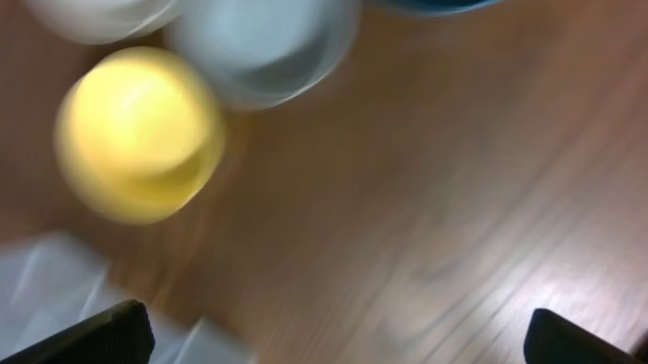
Input: i need the depth for the spot at pixel (570, 307)
Tell me briefly.
Output: 12.8 inches or so.
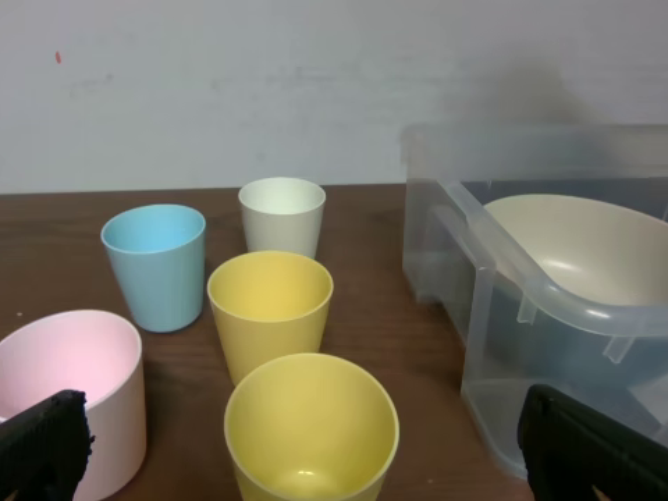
Input: i need the depth for the spot at pixel (11, 390)
Tell me briefly.
Output: 8.6 inches or so.
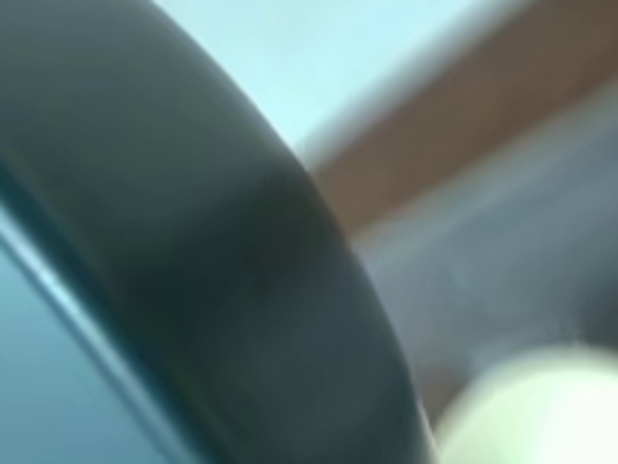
Input: i need the depth for the spot at pixel (572, 75)
Tell me briefly.
Output: 19.4 inches or so.
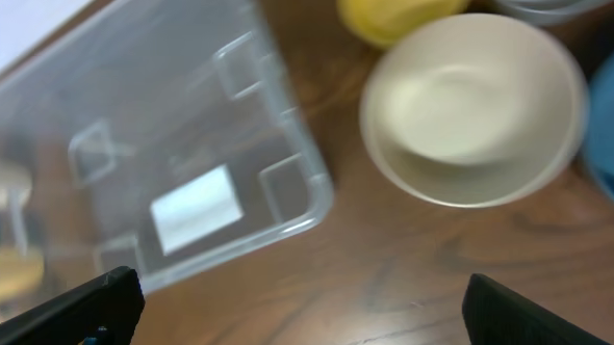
Input: i need the depth for the spot at pixel (41, 26)
Tell me briefly.
Output: 19.9 inches or so.
